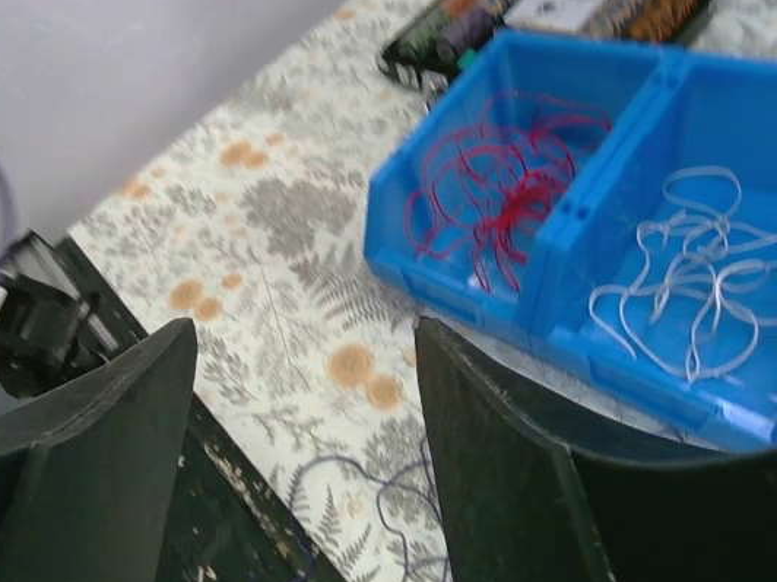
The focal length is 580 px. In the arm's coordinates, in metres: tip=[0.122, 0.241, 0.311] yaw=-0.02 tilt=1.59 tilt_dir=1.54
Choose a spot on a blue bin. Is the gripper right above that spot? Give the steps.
Blue bin: pixel (609, 76)
Going straight down, the gripper lands at: (478, 579)
Offset right in the image: about 0.181 m
Offset up in the image: about 0.333 m
Image right, in the arm's axes = (cos(yaw), sin(yaw)) = (cos(-0.02), sin(-0.02)) = (1.000, -0.020)
Image up, in the arm's axes = (-sin(yaw), cos(yaw)) = (0.020, 1.000)
Move = offset right * image right + offset up * image up = 0.181 * (1.000, -0.020) + 0.333 * (0.020, 1.000) = (0.188, 0.329) m
Target = tip + move = (0.122, 0.241) + (0.188, 0.329) = (0.310, 0.570) m
Distance to move = sqrt(0.188^2 + 0.329^2) = 0.379 m
Lined up (within 0.02 m)? 0.379 >= 0.02, so no
